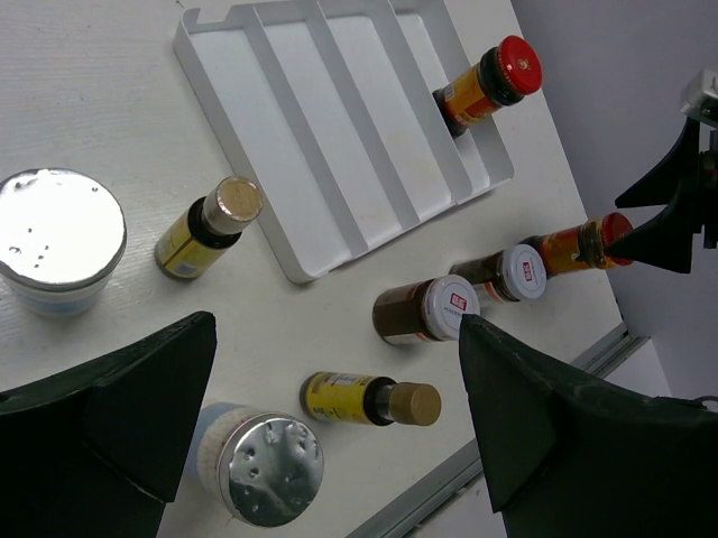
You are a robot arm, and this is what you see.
In terms of distance to the camera, which is greater: the surface at 120,390 or the surface at 597,507?
A. the surface at 120,390
B. the surface at 597,507
A

Along the viewing direction, how far away is the surface at 330,160?
A. 0.89 m
B. 0.47 m
C. 1.66 m
D. 0.25 m
B

I want to know how far the surface at 239,19 is from the camera.
A. 1.40 m
B. 0.43 m
C. 0.78 m
B

Please compare the surface at 585,322 and the surface at 279,483 and say which is nearer to the camera.
A. the surface at 279,483
B. the surface at 585,322
A

how far is it the surface at 279,483 to the surface at 585,322
A. 0.61 m
B. 0.30 m
C. 2.49 m
D. 1.23 m
A

Using depth, how far is the surface at 524,195 from the surface at 120,390?
A. 1.32 m
B. 0.66 m
B

